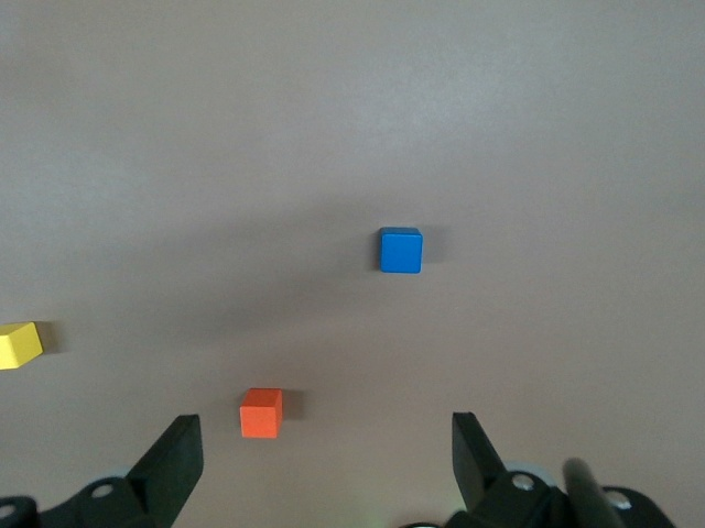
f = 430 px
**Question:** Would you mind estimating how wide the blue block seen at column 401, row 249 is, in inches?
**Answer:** Around 2.1 inches across.

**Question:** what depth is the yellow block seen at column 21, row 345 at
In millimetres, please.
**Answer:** 586 millimetres or so.

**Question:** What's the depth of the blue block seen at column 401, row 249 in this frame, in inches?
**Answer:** Around 20.6 inches.

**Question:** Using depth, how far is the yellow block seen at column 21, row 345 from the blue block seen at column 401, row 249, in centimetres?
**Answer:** Somewhere around 54.0 centimetres.

